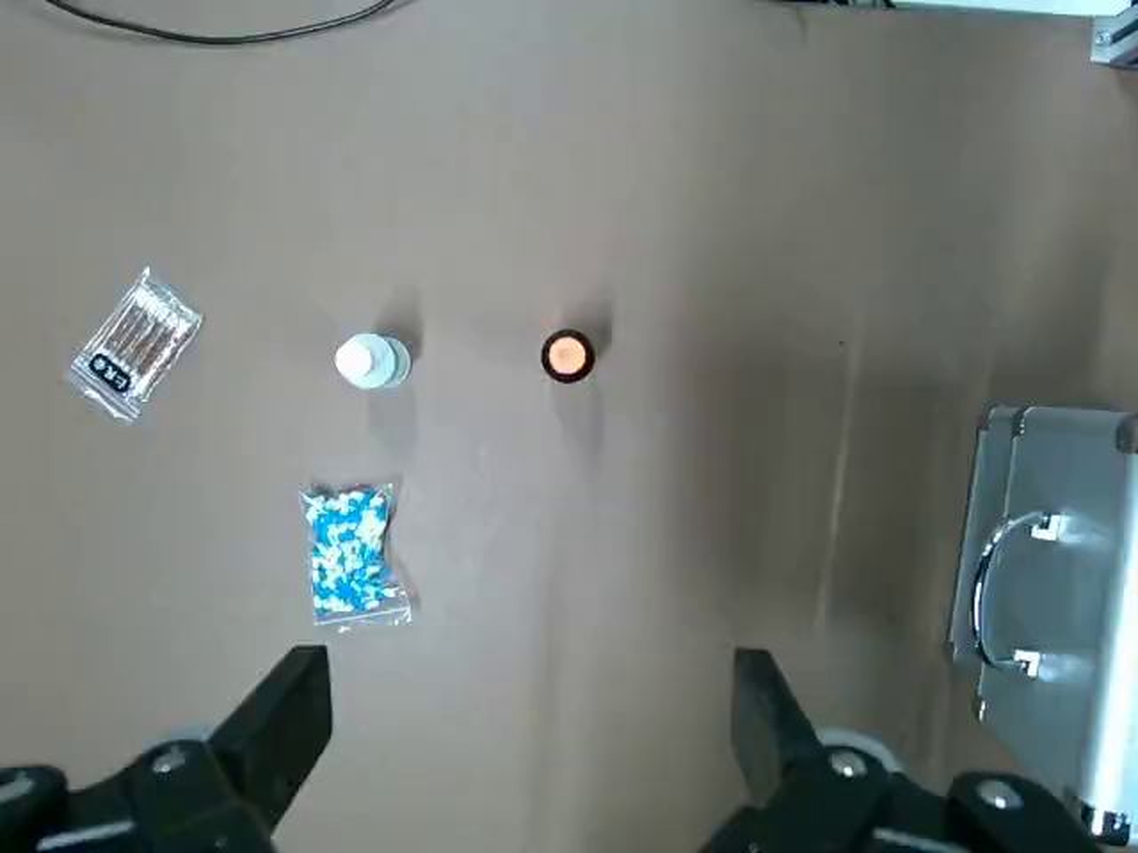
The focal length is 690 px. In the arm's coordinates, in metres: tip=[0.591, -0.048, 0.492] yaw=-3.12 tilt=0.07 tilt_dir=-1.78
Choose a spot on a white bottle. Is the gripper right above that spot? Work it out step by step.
White bottle: pixel (368, 359)
Spot straight below the gripper: (564, 458)
Gap right in the picture ~ -0.154 m
Gap up in the picture ~ 0.088 m
Picture right, in the arm's axes = (cos(yaw), sin(yaw)) = (cos(-3.12), sin(-3.12)) = (-1.000, -0.022)
Picture up, in the arm's axes = (-sin(yaw), cos(yaw)) = (0.022, -1.000)
Move = gap right * picture right + gap up * picture up = -0.154 * (-1.000, -0.022) + 0.088 * (0.022, -1.000) = (0.156, -0.085) m
Goal = tip + move = (0.591, -0.048) + (0.156, -0.085) = (0.747, -0.133) m
Length of the move = sqrt(0.156**2 + (-0.085)**2) = 0.178 m
Lined up (within 0.02 m)? 0.178 >= 0.02, so no
